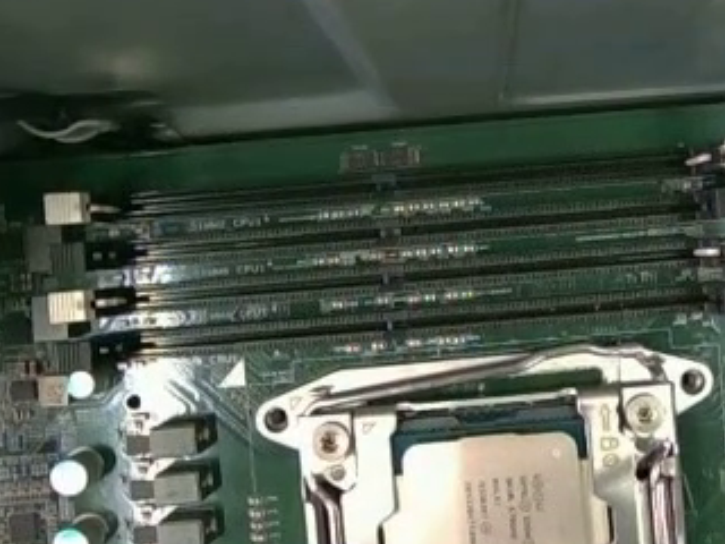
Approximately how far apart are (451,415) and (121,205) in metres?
0.09

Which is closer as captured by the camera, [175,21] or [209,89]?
[175,21]

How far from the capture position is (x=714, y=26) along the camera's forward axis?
131mm

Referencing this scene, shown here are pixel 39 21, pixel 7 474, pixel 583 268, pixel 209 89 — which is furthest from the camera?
pixel 7 474

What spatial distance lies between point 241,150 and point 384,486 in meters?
0.08

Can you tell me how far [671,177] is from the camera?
0.19m

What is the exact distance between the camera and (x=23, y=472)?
8.54 inches

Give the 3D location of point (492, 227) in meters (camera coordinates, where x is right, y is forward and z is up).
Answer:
(0.029, 0.200, 0.010)

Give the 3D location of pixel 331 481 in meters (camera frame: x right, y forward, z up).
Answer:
(-0.006, 0.205, -0.046)

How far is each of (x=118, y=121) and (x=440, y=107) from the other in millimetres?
67

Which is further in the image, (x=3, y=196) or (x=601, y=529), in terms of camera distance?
(x=3, y=196)

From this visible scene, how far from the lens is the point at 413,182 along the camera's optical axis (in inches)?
7.97

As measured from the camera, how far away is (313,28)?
0.13 metres

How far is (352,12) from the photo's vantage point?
0.11 meters

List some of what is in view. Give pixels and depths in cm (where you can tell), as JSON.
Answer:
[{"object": "silver cpu cover", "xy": [338, 533], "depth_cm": 20.2}, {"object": "thin wire lever", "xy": [495, 370]}]

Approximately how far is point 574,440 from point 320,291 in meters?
0.07

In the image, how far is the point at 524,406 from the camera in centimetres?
19.7

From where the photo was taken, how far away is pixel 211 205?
0.21 meters
